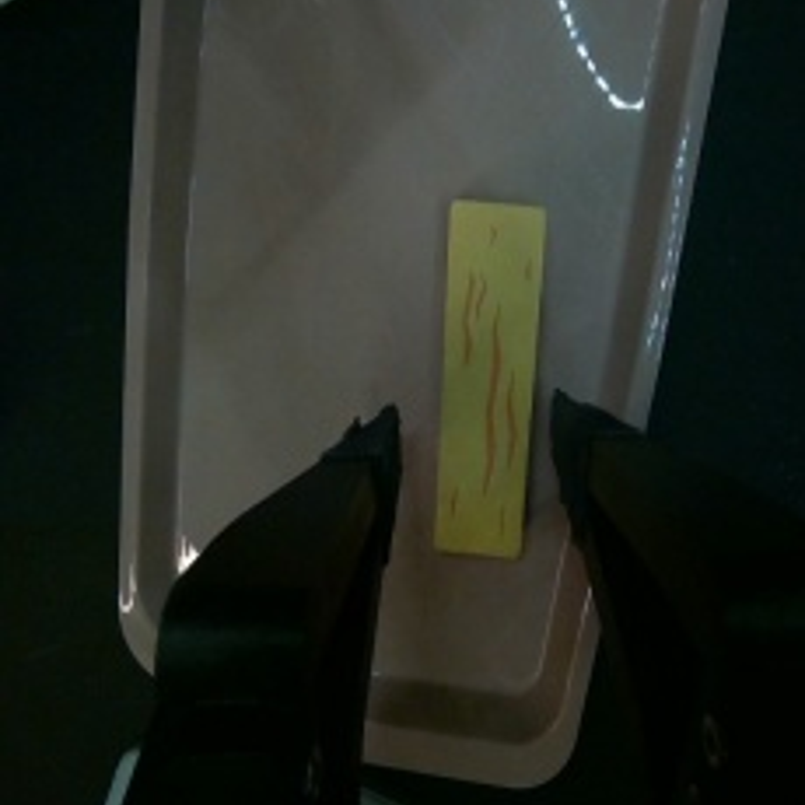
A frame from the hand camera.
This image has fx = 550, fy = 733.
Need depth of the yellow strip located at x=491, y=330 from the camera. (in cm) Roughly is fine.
Estimated at 15cm.
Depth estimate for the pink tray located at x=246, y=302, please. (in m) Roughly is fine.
That's 0.16m.
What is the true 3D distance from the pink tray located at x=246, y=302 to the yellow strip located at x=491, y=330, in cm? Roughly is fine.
Just about 7cm.
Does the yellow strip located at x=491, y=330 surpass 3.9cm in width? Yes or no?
No.
